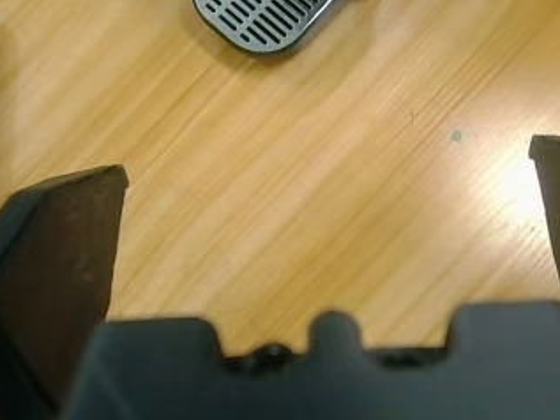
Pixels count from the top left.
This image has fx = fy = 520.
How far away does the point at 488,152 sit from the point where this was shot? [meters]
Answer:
0.331 m.
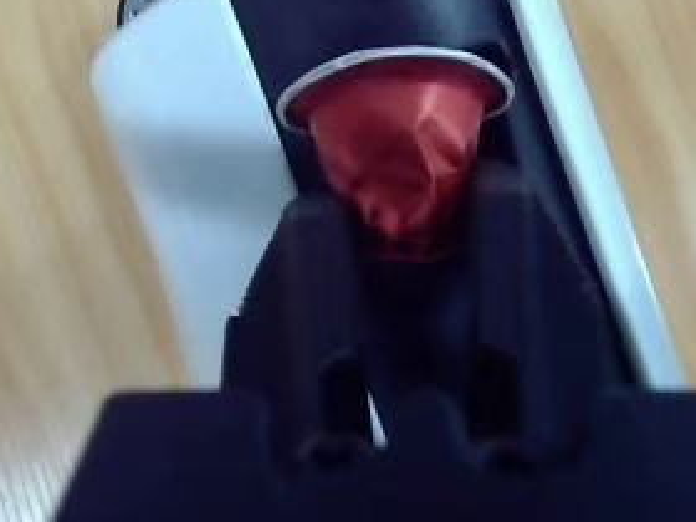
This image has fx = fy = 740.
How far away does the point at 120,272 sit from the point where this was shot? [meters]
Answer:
0.326 m.
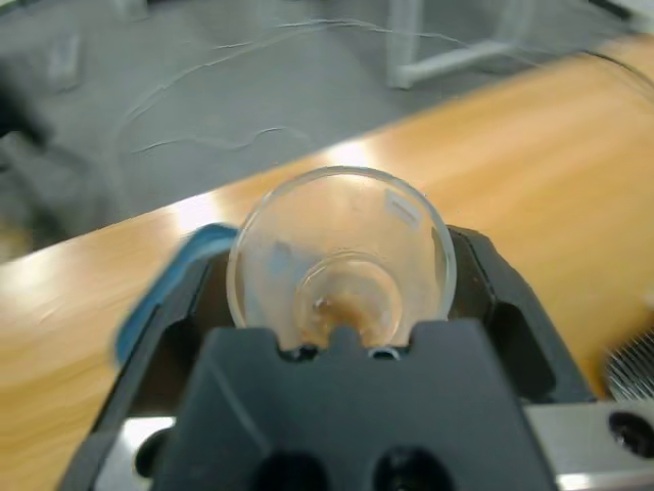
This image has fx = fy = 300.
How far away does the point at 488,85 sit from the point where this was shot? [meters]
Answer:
1.656 m.
